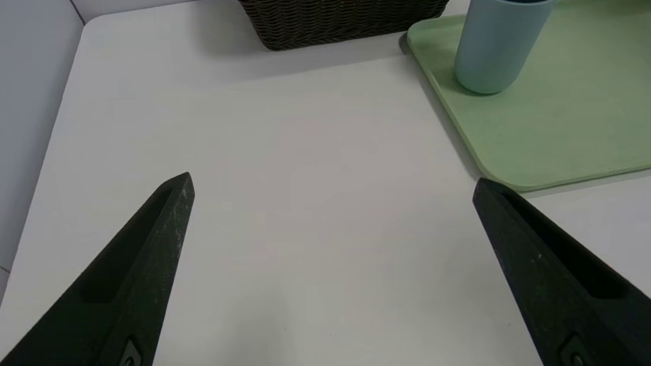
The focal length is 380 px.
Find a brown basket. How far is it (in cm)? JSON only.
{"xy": [303, 14], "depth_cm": 43.2}
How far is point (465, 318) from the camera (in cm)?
27.8
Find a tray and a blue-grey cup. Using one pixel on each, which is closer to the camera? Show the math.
Tray: at (582, 123), depth: about 37.5 cm
Blue-grey cup: at (509, 7), depth: about 32.2 cm
Comparison: 32.2 < 37.5
Closer to the camera: blue-grey cup
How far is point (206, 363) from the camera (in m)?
0.273
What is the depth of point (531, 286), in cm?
9.4
